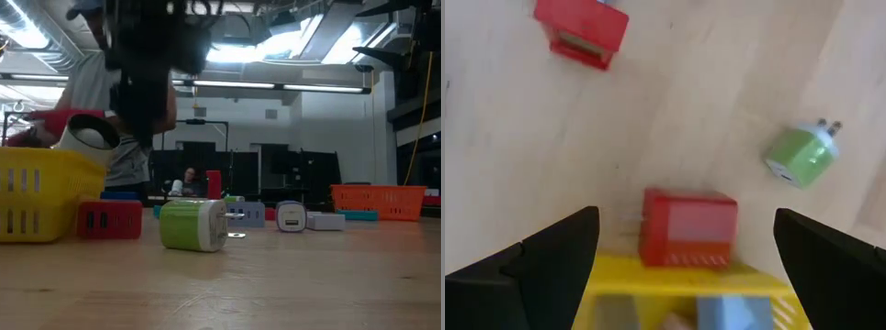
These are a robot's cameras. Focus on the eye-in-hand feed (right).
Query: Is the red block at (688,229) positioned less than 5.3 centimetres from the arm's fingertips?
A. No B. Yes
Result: A
